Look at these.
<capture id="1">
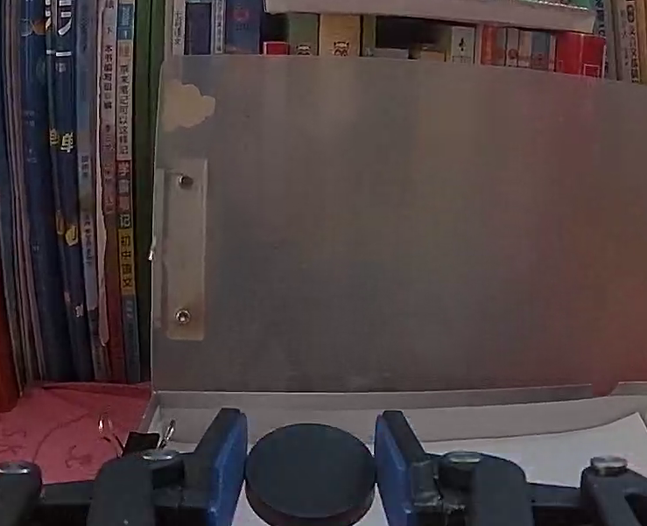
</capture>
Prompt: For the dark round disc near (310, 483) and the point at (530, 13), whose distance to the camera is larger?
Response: The point at (530, 13)

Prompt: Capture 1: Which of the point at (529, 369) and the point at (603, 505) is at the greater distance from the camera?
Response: The point at (529, 369)

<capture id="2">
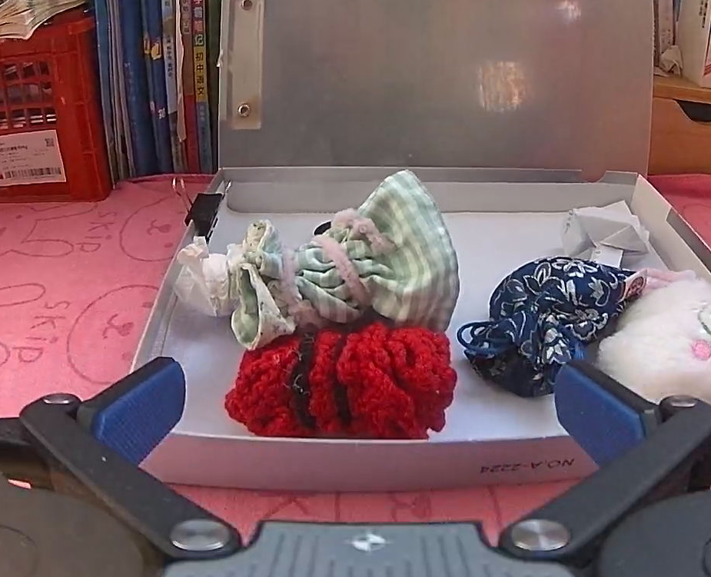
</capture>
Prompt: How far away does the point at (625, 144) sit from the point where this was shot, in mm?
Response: About 385 millimetres

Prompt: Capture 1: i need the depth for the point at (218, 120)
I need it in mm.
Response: About 358 millimetres

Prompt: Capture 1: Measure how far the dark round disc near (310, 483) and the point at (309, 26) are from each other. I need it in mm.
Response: About 307 millimetres

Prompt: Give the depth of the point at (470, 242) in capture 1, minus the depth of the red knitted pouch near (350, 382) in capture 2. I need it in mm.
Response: 169 millimetres

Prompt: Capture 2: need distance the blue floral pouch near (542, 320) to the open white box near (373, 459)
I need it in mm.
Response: About 102 millimetres

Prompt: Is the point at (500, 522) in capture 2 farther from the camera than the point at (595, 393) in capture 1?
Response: No

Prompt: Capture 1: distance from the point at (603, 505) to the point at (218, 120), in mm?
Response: About 313 millimetres

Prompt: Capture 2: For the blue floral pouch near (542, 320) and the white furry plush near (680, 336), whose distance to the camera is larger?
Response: The blue floral pouch

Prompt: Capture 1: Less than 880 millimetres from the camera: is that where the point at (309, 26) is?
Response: Yes

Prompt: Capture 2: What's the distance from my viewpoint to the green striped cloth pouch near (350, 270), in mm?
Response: About 226 millimetres

